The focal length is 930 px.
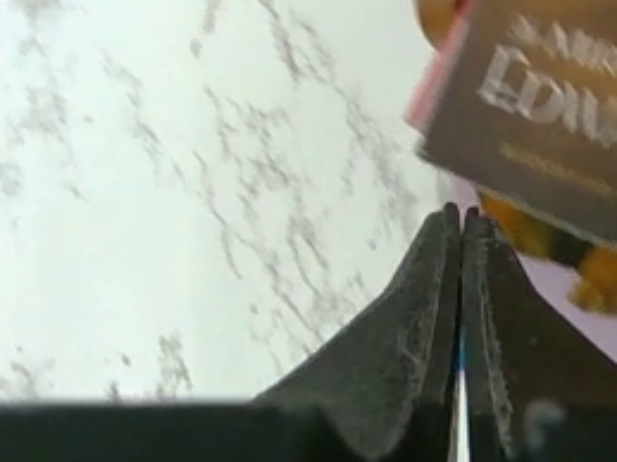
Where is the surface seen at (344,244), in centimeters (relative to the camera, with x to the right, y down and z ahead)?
(1.7, 0.5, 42.9)

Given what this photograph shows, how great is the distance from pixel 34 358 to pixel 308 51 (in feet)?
0.76

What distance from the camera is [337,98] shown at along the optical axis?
434mm

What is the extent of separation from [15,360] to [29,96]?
0.481ft

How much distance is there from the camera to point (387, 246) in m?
0.41

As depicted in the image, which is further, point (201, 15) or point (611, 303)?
point (201, 15)

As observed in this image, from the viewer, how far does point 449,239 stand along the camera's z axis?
0.432ft

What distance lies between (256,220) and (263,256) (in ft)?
0.06

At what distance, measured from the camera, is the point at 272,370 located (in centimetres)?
45.0

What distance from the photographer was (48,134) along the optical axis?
0.55m

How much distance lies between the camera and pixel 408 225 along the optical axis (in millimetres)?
410

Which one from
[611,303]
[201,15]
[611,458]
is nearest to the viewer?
[611,458]

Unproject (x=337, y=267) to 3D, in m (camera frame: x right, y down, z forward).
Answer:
(0.014, 0.016, 0.430)

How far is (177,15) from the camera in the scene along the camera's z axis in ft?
1.63

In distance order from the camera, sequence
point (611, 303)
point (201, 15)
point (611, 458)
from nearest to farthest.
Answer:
point (611, 458) → point (611, 303) → point (201, 15)

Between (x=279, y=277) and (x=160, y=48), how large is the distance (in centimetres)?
14.4

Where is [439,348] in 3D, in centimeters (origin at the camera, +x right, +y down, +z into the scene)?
(1.3, 1.2, 9.4)

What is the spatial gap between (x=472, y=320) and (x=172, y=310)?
397 mm

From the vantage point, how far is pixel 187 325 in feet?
1.58

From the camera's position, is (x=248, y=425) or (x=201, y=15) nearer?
(x=248, y=425)

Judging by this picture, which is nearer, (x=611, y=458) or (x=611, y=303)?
(x=611, y=458)

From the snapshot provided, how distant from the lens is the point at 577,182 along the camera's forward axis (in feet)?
0.53

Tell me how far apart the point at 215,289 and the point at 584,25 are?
327 mm
